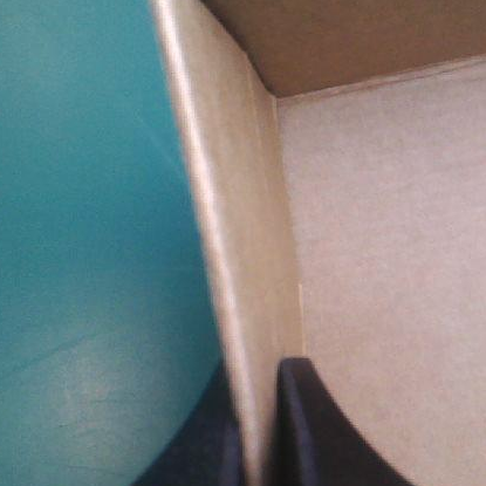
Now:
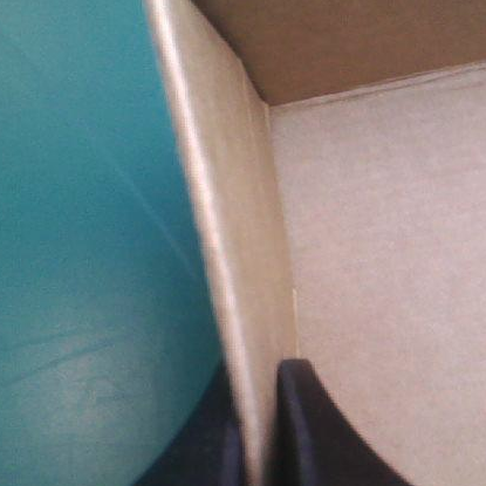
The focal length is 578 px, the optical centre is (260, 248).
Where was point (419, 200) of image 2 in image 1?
[435, 190]
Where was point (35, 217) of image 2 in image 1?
[107, 200]
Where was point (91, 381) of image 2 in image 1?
[150, 341]
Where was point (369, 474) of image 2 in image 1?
on the gripper
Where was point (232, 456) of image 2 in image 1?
on the gripper
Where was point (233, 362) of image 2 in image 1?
moved
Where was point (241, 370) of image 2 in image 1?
moved
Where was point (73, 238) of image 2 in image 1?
[138, 219]
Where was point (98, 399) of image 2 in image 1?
[155, 358]
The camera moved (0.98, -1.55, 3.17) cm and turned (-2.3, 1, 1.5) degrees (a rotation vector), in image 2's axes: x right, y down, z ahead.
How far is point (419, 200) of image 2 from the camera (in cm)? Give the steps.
Same point in image 1: (435, 190)
Lens distortion: small
With the camera's turn undone = (435, 190) rotated by (2.3, -1, -1.5) degrees = (423, 162)
Shift in y = 162 - 200 = -38 px
Pixels from centre = 162 - 248 = -86 px
Depth = (focal length * move down - pixels from centre * move ahead) / shift = (578 * (-1.55) - (-86) * 3.17) / (-38) = (-895.9 - (-272.62)) / (-38) = -623.28 / (-38) = 16.4 cm
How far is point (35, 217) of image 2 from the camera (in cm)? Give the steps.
Same point in image 1: (107, 200)
Lens distortion: small
With the camera's turn undone = (107, 200) rotated by (2.3, -1, -1.5) degrees = (94, 180)
Shift in x = 94 - 35 = 59 px
Pixels from centre = 94 - 260 = -166 px
Depth = (focal length * move right - pixels from centre * move ahead) / shift = (578 * 0.98 - (-166) * 3.17) / 59 = (566.44 - (-526.22)) / 59 = 1092.66 / 59 = 18.5 cm
